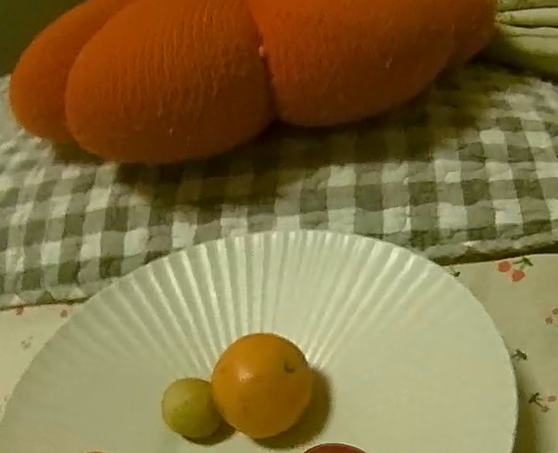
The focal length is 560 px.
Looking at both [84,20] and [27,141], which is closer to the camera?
[84,20]

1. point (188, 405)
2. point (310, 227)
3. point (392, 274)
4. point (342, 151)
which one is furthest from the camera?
point (342, 151)

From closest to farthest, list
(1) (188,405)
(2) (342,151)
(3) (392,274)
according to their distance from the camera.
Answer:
1. (1) (188,405)
2. (3) (392,274)
3. (2) (342,151)

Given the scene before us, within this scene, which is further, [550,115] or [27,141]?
[27,141]

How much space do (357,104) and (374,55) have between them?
3.1cm

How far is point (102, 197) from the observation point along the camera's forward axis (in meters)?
0.356

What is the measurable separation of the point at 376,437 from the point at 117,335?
13.3 centimetres

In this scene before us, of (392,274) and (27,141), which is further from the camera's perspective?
(27,141)

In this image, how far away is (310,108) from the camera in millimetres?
316

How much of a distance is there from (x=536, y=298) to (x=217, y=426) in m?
0.161

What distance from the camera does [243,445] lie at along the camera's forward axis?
227 mm

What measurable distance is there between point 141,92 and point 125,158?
0.152 feet

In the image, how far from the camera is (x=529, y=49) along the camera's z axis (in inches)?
16.85

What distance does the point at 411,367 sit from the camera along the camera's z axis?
0.718 feet

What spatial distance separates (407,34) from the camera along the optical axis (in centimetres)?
30.4

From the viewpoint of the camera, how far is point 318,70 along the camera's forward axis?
302 millimetres

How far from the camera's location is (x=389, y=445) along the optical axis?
0.199m

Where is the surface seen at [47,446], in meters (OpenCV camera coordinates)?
(-0.100, 0.088, 0.214)

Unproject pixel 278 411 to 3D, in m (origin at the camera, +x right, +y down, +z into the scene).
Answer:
(-0.001, 0.071, 0.212)

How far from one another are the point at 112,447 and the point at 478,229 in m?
0.209

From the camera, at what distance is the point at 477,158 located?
321mm

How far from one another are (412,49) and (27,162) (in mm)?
286

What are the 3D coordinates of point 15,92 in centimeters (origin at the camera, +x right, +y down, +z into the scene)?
(-18.9, -10.3, 37.6)
